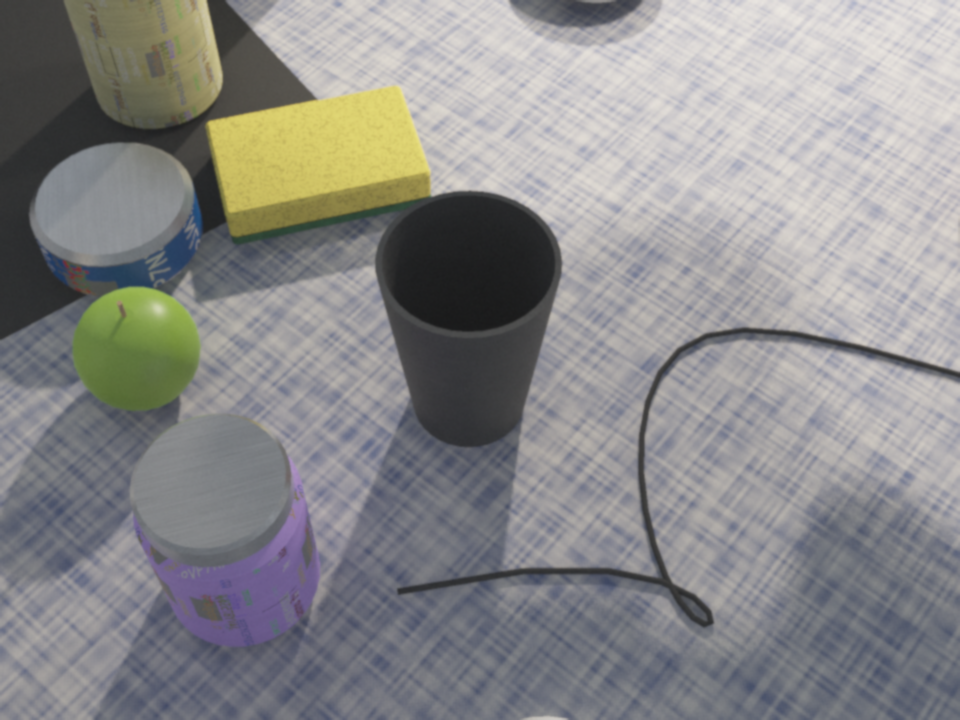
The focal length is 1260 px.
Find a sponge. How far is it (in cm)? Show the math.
Location: (318, 164)
Edges: (219, 184), (419, 141)
Apparent size = √((419 - 219)² + (184 - 141)²) = 205 px
Real size ≈ 11.1 cm
Depth = focal length × real size / apparent size = 1260 × 11.1 / 205 = 68.2 cm
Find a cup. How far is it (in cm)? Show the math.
Location: (468, 288)
Edges: (394, 338), (556, 292)
Apparent size = √((556 - 394)² + (338 - 292)²) = 168 px
Real size ≈ 7.3 cm
Depth = focal length × real size / apparent size = 1260 × 7.3 / 168 = 54.8 cm
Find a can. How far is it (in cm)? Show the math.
Location: (117, 218)
Edges: (37, 239), (196, 199)
Apparent size = √((196 - 37)² + (239 - 199)²) = 164 px
Real size ≈ 8.3 cm
Depth = focal length × real size / apparent size = 1260 × 8.3 / 164 = 63.8 cm
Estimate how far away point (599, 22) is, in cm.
78.7
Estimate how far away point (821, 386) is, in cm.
63.7
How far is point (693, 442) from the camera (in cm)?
61.8
